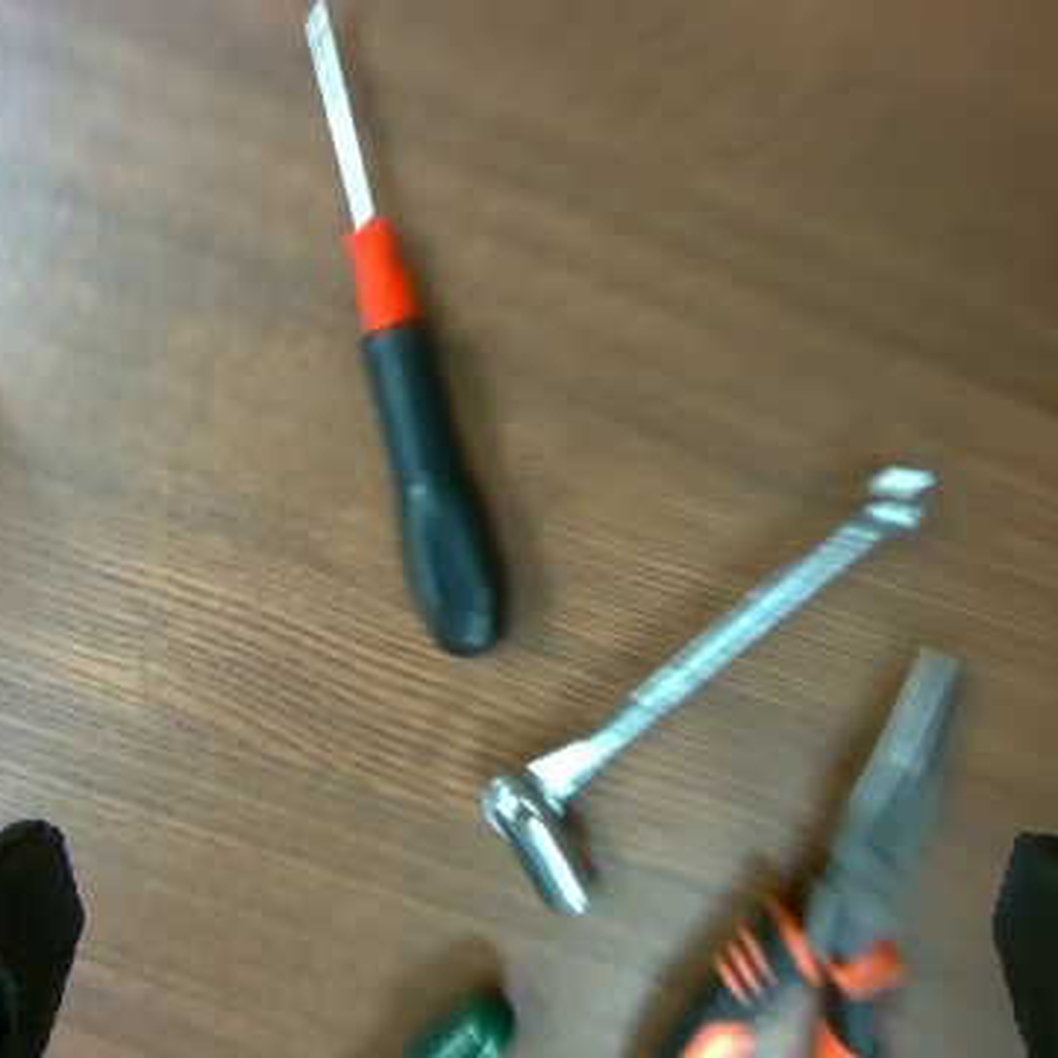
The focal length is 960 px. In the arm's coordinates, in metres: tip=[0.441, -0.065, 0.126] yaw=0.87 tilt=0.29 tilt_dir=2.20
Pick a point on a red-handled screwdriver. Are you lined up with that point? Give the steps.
Red-handled screwdriver: pixel (456, 577)
Spot straight below the gripper: (498, 595)
Gap right in the image ≈ -0.010 m
Gap up in the image ≈ 0.005 m
Image right, in the arm's axes = (cos(yaw), sin(yaw)) = (cos(0.87), sin(0.87)) = (0.645, 0.764)
Image up, in the arm's axes = (-sin(yaw), cos(yaw)) = (-0.764, 0.645)
Move = gap right × image right + gap up × image up = -0.010 × (0.645, 0.764) + 0.005 × (-0.764, 0.645) = (-0.010, -0.004) m
Target = tip + move = (0.441, -0.065) + (-0.010, -0.004) = (0.431, -0.069) m
Distance to move = √((-0.010)² + (-0.004)²) = 0.011 m
Lined up (within 0.02 m)? 0.011 < 0.02, so yes
